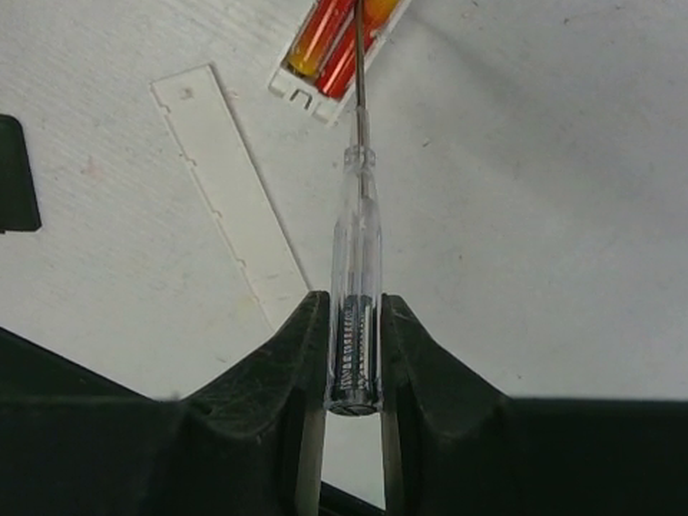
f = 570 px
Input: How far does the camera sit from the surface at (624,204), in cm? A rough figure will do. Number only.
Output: 24
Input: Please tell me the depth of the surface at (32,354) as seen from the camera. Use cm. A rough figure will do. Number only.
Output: 33
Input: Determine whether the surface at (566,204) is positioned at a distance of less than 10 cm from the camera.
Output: No.
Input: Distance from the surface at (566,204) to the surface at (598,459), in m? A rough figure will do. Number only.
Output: 0.22
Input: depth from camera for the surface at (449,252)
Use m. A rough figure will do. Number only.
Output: 0.26
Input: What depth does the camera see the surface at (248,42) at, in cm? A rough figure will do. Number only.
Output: 21
